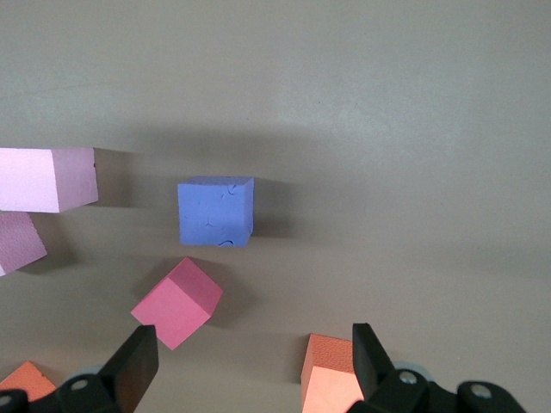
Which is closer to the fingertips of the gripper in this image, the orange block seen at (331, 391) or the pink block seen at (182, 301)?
pink block
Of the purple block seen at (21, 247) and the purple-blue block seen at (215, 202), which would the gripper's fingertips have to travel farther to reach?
purple block
